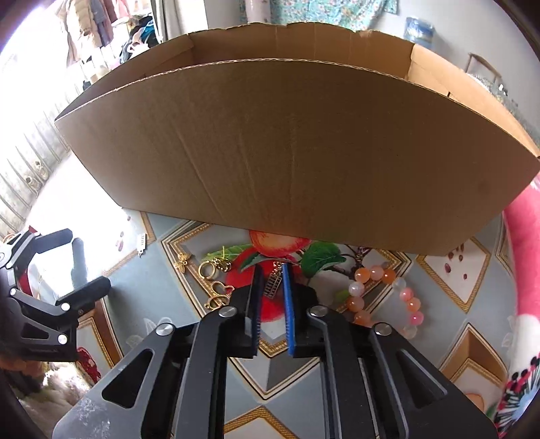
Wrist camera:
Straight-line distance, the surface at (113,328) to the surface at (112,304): 2.4 cm.
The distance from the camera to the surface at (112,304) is 14.3 cm.
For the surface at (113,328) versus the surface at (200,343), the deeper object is the surface at (113,328).
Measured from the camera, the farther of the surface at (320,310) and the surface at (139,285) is the surface at (139,285).
